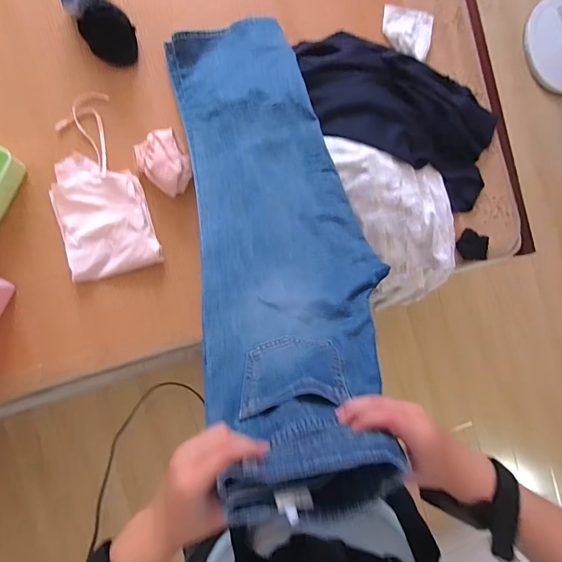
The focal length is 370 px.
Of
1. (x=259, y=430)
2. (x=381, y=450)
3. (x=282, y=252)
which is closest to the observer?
(x=381, y=450)

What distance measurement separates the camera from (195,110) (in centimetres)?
81.4

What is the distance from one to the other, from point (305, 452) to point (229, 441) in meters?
0.07

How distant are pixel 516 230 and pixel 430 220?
0.29 m

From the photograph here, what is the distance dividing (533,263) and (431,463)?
4.962 feet

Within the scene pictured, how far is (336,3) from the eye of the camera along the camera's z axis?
3.017ft

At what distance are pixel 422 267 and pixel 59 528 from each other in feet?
4.85

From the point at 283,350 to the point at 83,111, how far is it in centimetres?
72.2

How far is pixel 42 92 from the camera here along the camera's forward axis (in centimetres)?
81.1

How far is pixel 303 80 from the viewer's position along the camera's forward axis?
0.74 meters

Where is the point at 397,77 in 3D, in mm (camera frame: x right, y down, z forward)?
(270, -469, 843)

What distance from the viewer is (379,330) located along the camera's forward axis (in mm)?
1461

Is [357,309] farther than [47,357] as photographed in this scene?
No

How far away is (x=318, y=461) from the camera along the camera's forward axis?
0.986ft

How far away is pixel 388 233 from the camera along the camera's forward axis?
81.1cm

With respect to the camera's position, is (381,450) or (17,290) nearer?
(381,450)

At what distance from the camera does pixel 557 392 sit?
62.81 inches

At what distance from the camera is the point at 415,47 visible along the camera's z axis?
2.957 feet

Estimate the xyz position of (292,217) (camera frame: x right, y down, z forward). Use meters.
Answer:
(0.021, -0.113, 0.651)

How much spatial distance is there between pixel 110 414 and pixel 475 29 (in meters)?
1.62

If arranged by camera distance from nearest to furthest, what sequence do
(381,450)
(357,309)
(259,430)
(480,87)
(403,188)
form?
(381,450)
(259,430)
(357,309)
(403,188)
(480,87)

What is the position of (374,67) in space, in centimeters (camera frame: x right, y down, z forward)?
(20.9, -47.9, 82.1)

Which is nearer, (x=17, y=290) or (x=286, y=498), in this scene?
(x=286, y=498)
